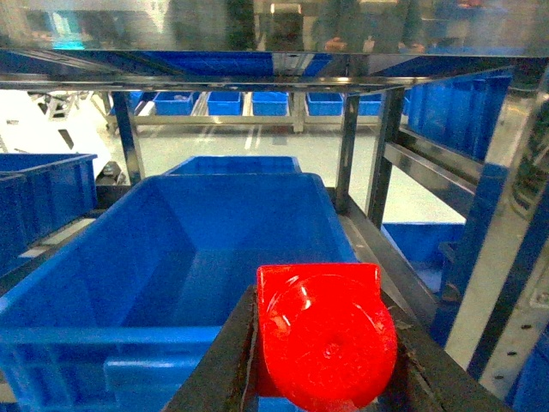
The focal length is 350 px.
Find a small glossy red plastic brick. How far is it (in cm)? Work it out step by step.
Location: (328, 336)
Edge pixels: (260, 340), (395, 334)
Size in pixels = √((395 − 260)² + (340 − 334)²) = 135 px
Real size ≈ 2.7 cm
Depth = focal length × real size / size in pixels = 350 × 2.7 / 135 = 7.0 cm
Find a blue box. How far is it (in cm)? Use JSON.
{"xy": [126, 317], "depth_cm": 51.4}
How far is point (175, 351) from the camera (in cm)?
27.3
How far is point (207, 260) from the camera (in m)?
0.691
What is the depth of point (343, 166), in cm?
109.8
